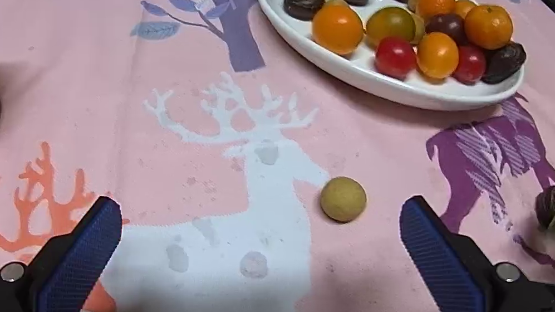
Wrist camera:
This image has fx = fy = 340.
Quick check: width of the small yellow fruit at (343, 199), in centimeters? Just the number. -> 2.3
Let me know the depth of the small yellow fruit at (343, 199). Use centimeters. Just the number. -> 16.0
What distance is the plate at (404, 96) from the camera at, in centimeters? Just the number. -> 19.9
